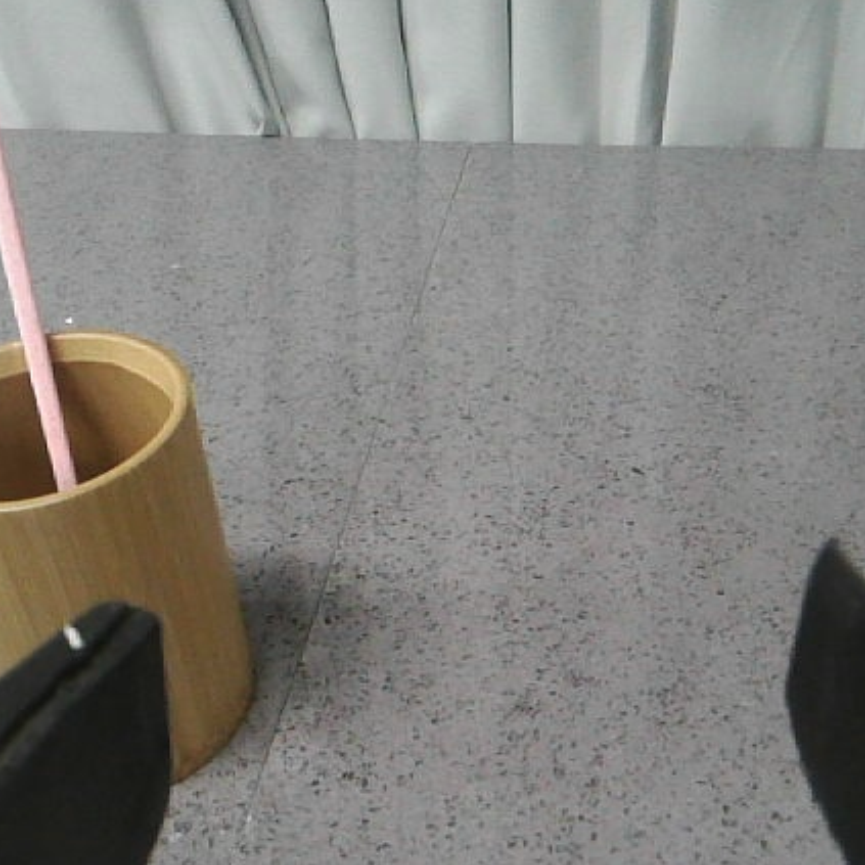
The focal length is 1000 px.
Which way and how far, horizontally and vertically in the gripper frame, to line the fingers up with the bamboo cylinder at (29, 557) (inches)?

left by 4.5 in and down by 2.4 in

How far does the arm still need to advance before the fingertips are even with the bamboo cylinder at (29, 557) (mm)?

132 mm

